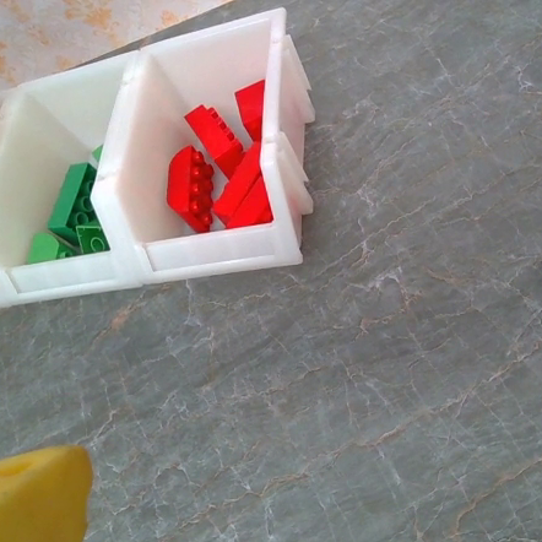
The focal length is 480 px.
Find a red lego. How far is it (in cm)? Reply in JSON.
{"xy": [209, 125], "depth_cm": 37.0}
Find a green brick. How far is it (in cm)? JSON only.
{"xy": [72, 211], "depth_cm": 38.6}
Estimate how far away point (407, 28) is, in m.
0.407
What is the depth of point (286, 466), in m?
0.282
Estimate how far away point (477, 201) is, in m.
0.318
